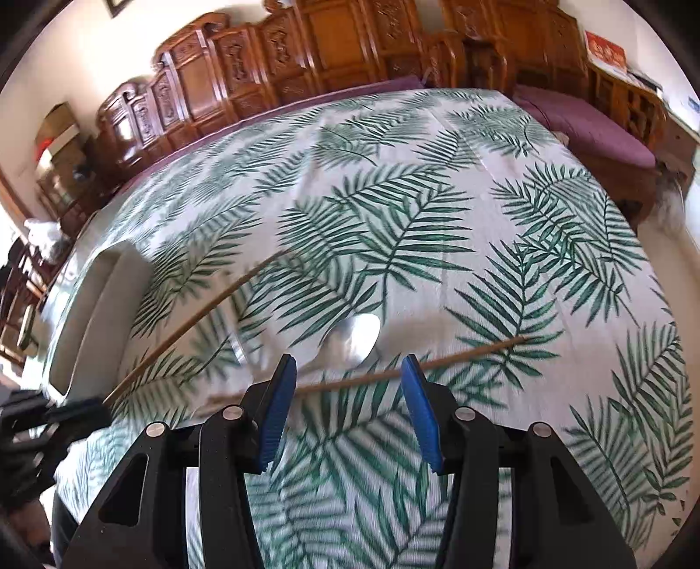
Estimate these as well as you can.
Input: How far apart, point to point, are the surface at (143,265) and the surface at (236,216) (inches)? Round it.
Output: That's roughly 5 in.
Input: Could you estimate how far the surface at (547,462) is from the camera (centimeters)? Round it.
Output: The surface at (547,462) sits about 5 cm away.
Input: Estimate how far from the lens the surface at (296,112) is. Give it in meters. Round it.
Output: Maybe 0.46 m.
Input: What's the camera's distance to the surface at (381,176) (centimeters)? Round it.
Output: I'd estimate 26 cm.
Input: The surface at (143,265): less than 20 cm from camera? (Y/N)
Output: N
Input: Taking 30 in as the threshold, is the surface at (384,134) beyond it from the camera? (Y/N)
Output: N
